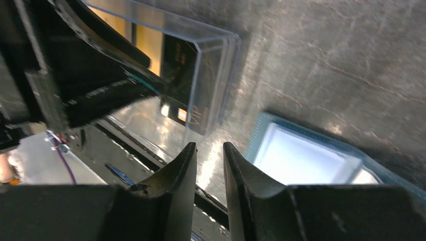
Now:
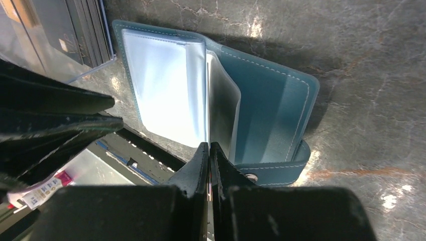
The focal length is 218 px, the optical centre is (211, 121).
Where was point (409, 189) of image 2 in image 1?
out of view
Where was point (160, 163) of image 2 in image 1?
[222, 227]
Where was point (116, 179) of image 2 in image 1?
hidden
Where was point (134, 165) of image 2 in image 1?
hidden
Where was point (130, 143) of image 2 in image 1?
hidden
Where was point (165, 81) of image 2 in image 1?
[298, 174]
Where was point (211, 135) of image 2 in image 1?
hidden
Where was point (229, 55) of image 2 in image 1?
[387, 175]
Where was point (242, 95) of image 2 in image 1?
hidden
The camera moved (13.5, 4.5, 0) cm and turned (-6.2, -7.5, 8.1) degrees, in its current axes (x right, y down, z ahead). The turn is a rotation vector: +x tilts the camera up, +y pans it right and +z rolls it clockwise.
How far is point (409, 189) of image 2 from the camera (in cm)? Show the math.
In image 1: out of view, so can't triangulate
Depth by eye ≈ 12.2 cm
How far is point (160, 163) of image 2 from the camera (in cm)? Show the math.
In image 1: (222, 227)
Lens distortion: small
With the camera's turn undone = (222, 227) rotated by (6.2, 7.5, -8.1) degrees = (263, 196)
Parallax in x = 263 - 160 = 103 px
Pixels from centre = 263 - 211 = 52 px
Depth = (focal length × move right - pixels from centre × move ahead) / parallax = (218 × 13.5 - 52 × 0) / 103 = (2943 - 0) / 103 = 2943 / 103 = 28.6 cm
